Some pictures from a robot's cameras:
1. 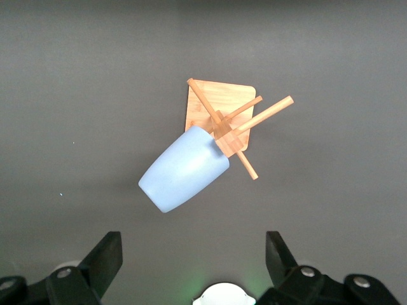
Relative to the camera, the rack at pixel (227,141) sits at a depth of 30.4 centimeters.
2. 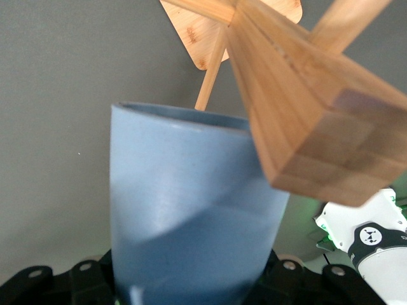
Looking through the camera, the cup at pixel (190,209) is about 8.2 centimeters away.
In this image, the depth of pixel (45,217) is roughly 58.7 centimeters.
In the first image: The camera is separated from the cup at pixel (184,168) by 30.2 centimeters.
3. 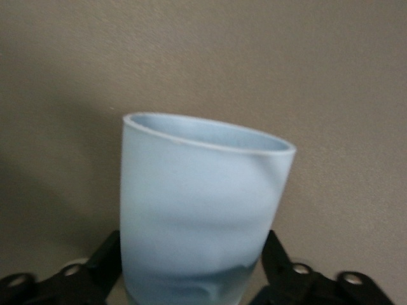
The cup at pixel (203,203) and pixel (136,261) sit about 4.6 centimeters from each other.
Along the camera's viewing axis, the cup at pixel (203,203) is 9.4 centimeters out.
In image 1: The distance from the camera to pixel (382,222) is 68.2 centimeters.
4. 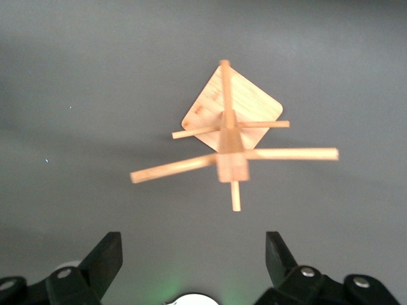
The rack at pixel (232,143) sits 23.8 centimeters from the camera.
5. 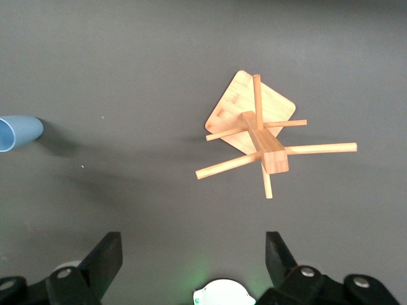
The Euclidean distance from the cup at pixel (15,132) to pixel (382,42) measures 83.2 centimeters.
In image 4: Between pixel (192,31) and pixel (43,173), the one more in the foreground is pixel (192,31).
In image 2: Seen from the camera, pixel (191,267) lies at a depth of 8.8 centimeters.
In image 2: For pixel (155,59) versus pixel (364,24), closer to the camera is pixel (364,24).
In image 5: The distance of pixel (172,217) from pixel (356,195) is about 48.9 centimeters.
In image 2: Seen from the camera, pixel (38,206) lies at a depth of 56.2 centimeters.
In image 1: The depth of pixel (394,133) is 62.8 centimeters.
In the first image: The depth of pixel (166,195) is 30.0 centimeters.
